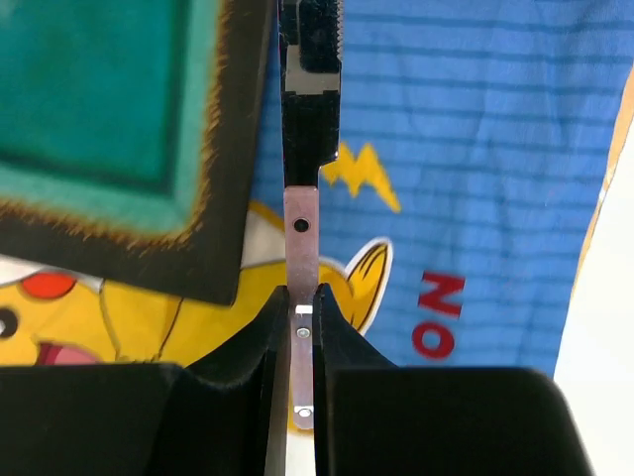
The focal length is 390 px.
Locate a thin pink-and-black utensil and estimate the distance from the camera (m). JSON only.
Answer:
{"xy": [301, 218], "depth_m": 0.128}

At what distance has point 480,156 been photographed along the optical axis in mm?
166

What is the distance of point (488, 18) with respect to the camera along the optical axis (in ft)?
0.503

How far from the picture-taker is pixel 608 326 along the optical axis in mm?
186

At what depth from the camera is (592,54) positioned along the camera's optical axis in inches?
5.86

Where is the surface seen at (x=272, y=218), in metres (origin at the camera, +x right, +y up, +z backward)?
(-0.022, 0.011, -0.186)

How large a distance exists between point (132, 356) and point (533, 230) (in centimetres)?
20.9

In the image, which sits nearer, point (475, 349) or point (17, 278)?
point (475, 349)

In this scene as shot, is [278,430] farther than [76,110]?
No

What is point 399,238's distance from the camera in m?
0.181

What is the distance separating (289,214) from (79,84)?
124 millimetres

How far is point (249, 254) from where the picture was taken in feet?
0.632

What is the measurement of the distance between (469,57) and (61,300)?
0.233 m

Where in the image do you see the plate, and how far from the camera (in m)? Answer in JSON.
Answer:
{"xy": [119, 109], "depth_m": 0.174}

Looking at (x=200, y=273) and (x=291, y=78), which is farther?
(x=200, y=273)

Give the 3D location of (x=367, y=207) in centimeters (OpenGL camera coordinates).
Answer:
(2.2, 1.5, -18.1)

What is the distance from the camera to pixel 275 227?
187mm

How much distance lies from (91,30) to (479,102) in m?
0.168

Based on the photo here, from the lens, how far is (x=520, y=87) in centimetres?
15.8
